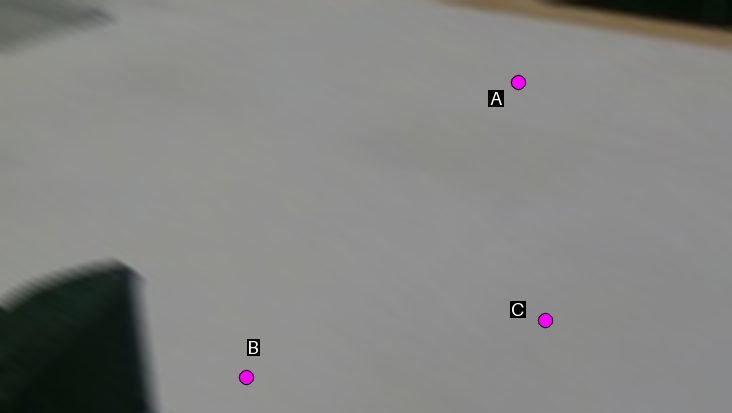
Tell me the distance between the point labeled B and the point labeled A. 229 mm
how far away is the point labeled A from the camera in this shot 369 mm
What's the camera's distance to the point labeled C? 211 mm
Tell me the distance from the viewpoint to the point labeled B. 200 mm
